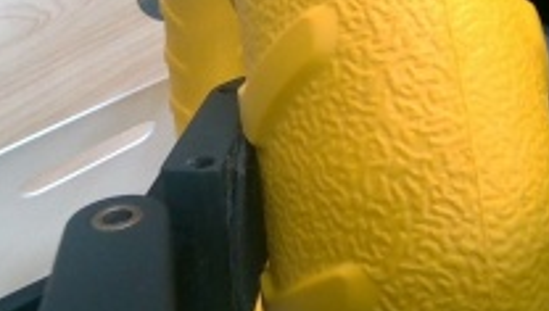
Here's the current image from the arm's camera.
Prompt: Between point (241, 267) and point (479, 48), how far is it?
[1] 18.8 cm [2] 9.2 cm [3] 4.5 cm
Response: [3]

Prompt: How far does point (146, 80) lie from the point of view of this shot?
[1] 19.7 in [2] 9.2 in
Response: [1]

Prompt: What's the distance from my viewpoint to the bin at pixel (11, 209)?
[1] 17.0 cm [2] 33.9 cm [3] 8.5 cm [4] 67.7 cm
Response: [2]

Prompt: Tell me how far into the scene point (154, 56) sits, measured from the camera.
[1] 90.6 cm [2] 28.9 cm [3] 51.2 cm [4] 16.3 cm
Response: [3]

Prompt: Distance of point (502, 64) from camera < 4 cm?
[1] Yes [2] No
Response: [2]

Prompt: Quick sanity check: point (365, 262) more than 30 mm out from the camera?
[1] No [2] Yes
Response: [2]

